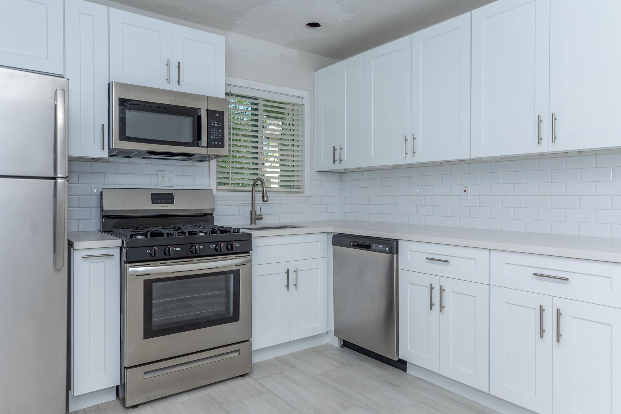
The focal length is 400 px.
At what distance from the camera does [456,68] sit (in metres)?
2.61

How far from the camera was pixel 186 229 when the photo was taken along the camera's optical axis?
8.51 ft

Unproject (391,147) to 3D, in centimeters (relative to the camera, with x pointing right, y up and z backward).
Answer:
(63, 46, -308)

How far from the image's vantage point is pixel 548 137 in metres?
2.17

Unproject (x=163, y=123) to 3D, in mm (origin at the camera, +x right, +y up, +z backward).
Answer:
(-985, 556, -2662)

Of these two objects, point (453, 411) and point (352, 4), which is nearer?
point (453, 411)

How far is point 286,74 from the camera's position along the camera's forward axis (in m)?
3.70

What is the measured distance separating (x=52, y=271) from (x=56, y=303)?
0.16 m

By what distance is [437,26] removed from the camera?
8.89 ft

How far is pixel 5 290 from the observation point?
188cm

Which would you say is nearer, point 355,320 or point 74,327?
point 74,327

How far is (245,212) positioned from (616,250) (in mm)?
2560

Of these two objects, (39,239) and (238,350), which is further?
(238,350)

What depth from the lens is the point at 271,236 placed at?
2861mm

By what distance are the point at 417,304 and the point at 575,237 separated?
3.23ft

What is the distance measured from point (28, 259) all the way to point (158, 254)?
1.98 feet

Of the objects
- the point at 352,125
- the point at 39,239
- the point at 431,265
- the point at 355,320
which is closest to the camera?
the point at 39,239

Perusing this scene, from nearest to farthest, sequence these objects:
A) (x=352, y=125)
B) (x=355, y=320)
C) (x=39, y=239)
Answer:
(x=39, y=239) < (x=355, y=320) < (x=352, y=125)

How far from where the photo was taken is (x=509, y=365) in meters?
2.07

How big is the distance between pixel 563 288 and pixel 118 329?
2.33 m

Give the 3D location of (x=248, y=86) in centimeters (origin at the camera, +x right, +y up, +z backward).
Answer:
(-54, 104, -344)

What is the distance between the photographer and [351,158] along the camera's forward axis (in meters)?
3.46

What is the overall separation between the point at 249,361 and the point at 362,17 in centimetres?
262
